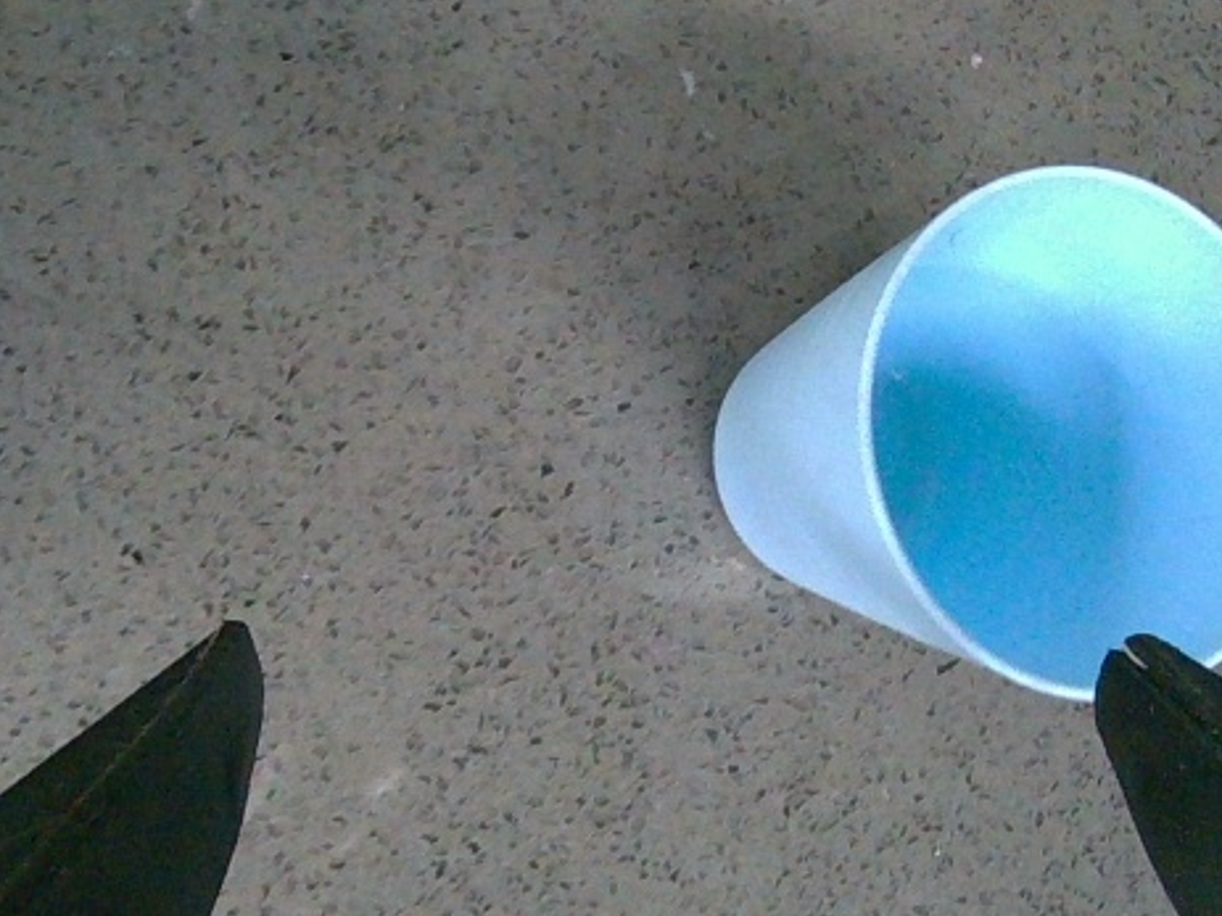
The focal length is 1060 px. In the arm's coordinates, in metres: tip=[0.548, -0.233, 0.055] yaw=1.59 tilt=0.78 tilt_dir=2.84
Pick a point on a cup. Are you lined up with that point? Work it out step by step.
Cup: pixel (1033, 444)
Where the gripper would land if it went straight down: (439, 661)
Gap right in the image ≈ 0.105 m
Gap up in the image ≈ 0.043 m
Image right, in the arm's axes = (cos(yaw), sin(yaw)) = (cos(1.59), sin(1.59)) = (-0.019, 1.000)
Image up, in the arm's axes = (-sin(yaw), cos(yaw)) = (-1.000, -0.019)
Move = gap right · image right + gap up · image up = 0.105 · (-0.019, 1.000) + 0.043 · (-1.000, -0.019) = (-0.045, 0.104) m
Target = tip + move = (0.548, -0.233) + (-0.045, 0.104) = (0.503, -0.129) m
Length of the move = √((-0.045)² + 0.104²) = 0.113 m
Lined up (within 0.02 m)? 0.113 ≥ 0.02, so no
